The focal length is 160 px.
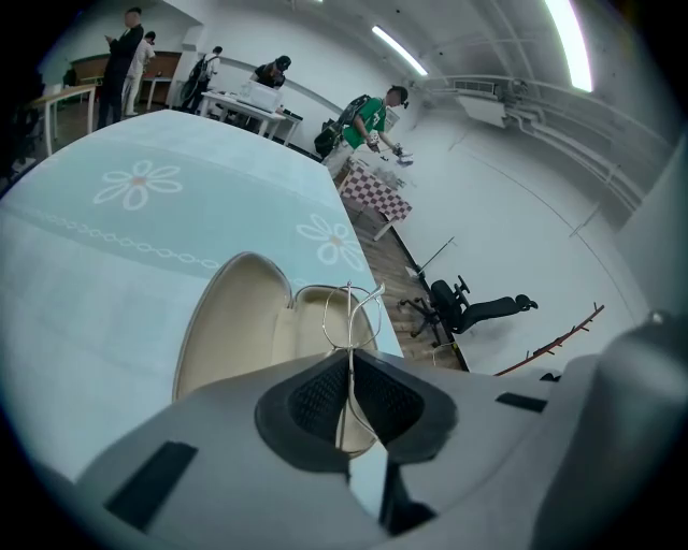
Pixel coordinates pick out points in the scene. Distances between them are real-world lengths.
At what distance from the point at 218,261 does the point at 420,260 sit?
9.177 ft

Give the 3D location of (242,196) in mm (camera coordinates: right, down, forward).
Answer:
(-184, -135, 241)

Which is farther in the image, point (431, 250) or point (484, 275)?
point (431, 250)

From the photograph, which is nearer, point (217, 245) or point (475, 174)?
point (217, 245)

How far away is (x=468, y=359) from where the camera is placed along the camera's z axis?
168.7 centimetres

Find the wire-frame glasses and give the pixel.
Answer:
[346,321]

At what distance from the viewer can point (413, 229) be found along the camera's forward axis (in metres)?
2.816

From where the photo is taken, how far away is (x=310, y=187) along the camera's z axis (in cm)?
41.9

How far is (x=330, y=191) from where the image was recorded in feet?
1.611

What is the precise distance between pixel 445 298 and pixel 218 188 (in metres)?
1.700

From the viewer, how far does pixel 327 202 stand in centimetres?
41.8

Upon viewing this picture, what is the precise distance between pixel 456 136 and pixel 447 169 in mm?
845

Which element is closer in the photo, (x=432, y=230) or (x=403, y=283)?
(x=403, y=283)

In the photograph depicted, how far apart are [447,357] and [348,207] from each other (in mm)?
2674

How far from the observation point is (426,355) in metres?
1.480

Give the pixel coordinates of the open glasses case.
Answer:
(232,323)

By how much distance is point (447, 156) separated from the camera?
7.908ft

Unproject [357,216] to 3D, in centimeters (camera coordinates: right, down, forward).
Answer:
(17.0, -94.6, 263.3)

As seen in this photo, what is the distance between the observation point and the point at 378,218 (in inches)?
127.28
